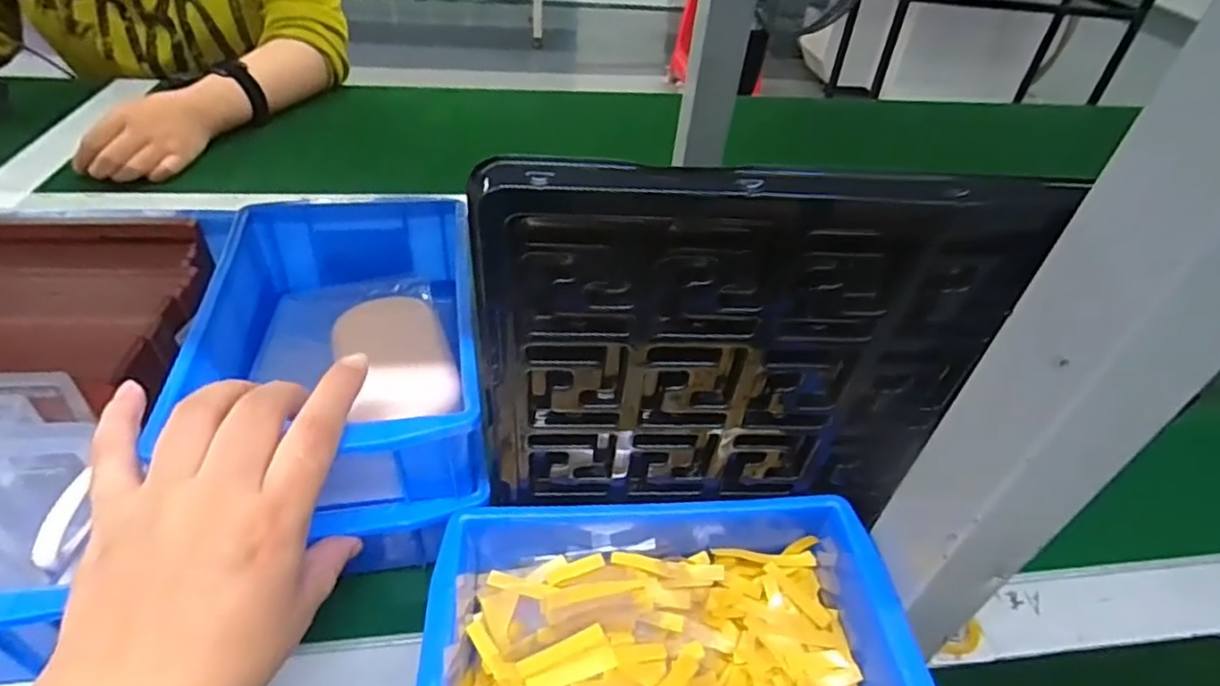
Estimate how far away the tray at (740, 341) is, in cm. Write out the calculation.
Edges: (467, 180), (1078, 207)
Real span: about 23.9 cm
Span in pixels = sqrt((1078 - 467)^2 + (207 - 180)^2) = 612 px
Focal length: about 640 px
Distance from the camera = focal length * real span / span in pixels = 640 * 23.9 / 612 = 25.0 cm
